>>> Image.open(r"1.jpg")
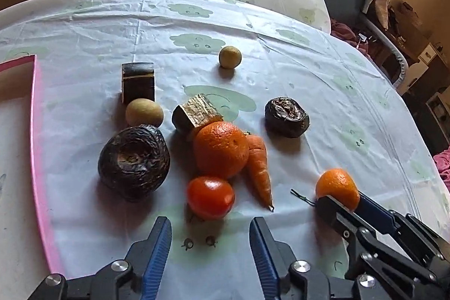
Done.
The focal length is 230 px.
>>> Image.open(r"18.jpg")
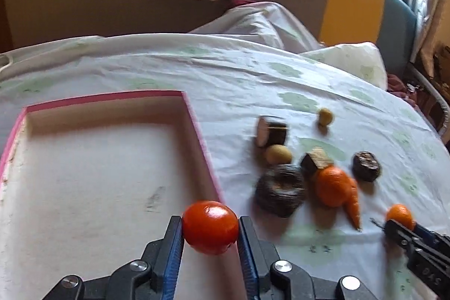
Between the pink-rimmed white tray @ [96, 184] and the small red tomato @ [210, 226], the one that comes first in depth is the small red tomato.
